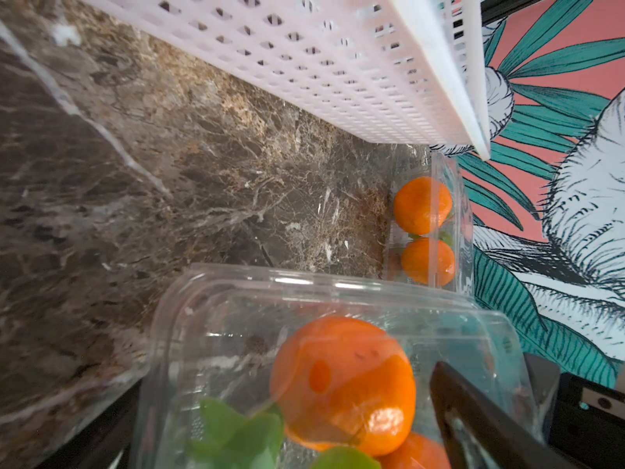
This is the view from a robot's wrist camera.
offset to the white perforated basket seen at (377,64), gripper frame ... Right 31 millimetres / up 95 millimetres / forward 57 millimetres
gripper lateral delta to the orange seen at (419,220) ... Right 135 millimetres
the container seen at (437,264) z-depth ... 280 millimetres
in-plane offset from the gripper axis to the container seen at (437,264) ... Right 147 millimetres / down 71 millimetres
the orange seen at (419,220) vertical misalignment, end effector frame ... Down 38 millimetres
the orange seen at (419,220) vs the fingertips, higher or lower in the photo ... Higher
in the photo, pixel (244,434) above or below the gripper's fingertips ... Below
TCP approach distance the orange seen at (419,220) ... 204 millimetres
